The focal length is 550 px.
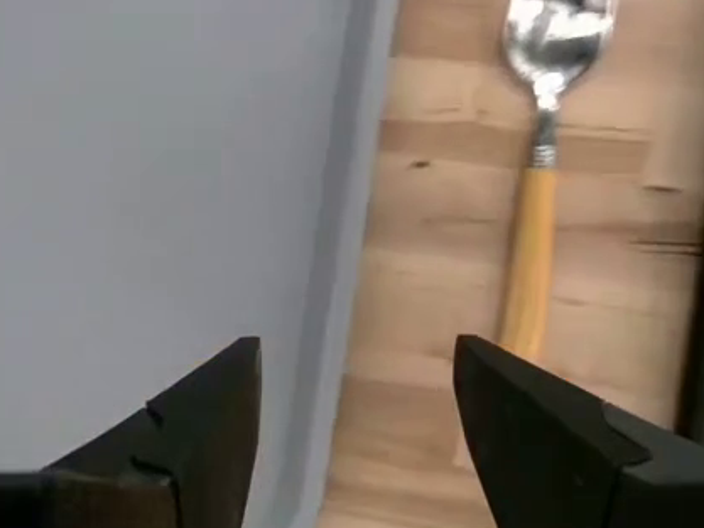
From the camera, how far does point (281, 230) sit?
0.829 ft

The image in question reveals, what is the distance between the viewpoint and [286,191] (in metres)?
0.25

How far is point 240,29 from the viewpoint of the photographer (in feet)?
0.83

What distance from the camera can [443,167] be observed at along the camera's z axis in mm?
250

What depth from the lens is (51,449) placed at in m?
0.28

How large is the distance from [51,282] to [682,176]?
0.30 meters

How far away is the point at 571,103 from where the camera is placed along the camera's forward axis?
0.813 feet

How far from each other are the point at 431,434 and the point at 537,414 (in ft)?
0.60

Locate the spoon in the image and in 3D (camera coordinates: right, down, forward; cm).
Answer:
(539, 145), at (8.2, -5.2, 24.7)

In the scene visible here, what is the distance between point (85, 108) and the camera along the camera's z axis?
264 millimetres

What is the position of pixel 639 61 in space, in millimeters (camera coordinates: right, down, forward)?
(124, -88, 247)

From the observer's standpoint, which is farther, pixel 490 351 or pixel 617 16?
pixel 617 16

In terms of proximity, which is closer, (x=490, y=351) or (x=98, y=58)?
(x=490, y=351)

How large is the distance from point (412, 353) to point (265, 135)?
12.1 cm

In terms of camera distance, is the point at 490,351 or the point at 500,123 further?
the point at 500,123

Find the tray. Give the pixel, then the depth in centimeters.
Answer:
(16,179), 26.9 centimeters

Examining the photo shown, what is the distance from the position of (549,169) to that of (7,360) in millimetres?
284

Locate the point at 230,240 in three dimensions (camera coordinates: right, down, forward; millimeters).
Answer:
(-58, -11, 256)

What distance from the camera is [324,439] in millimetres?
261
